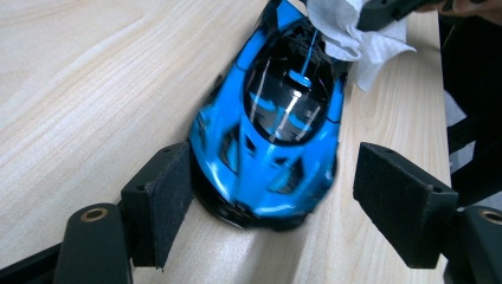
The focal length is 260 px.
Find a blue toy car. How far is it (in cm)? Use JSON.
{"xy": [264, 133], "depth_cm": 9.8}
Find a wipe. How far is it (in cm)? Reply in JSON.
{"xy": [366, 49], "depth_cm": 15.0}
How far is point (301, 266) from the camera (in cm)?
11.1
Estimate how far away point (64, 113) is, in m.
0.111
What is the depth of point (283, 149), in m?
0.097
